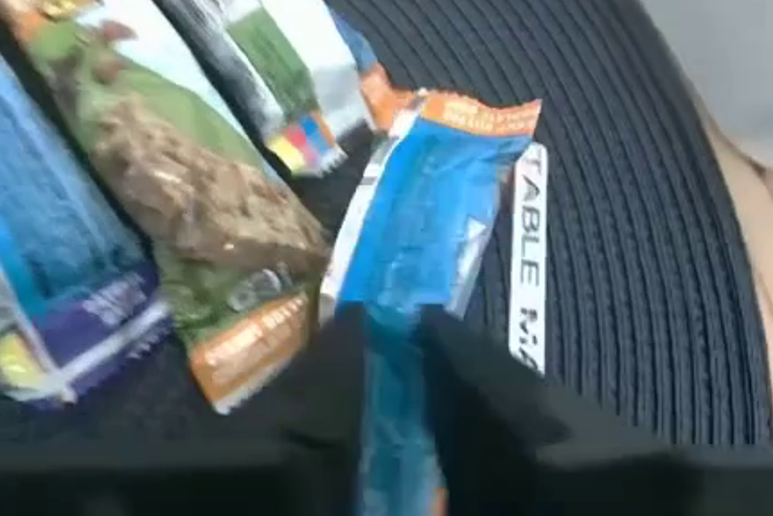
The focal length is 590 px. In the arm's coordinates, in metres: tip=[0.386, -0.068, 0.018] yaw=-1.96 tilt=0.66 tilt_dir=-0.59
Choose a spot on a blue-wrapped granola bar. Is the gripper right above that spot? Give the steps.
Blue-wrapped granola bar: pixel (423, 231)
Spot straight below the gripper: (391, 325)
Gap right in the image ~ 0.006 m
Gap up in the image ~ 0.018 m
Image right, in the arm's axes = (cos(yaw), sin(yaw)) = (cos(-1.96), sin(-1.96)) = (-0.379, -0.925)
Image up, in the arm's axes = (-sin(yaw), cos(yaw)) = (0.925, -0.379)
Move = gap right * image right + gap up * image up = 0.006 * (-0.379, -0.925) + 0.018 * (0.925, -0.379) = (0.014, -0.012) m
New position = tip + move = (0.386, -0.068) + (0.014, -0.012) = (0.400, -0.080) m
Distance to move = sqrt(0.014**2 + (-0.012)**2) = 0.018 m
Lined up (within 0.02 m)? 0.018 < 0.02, so yes
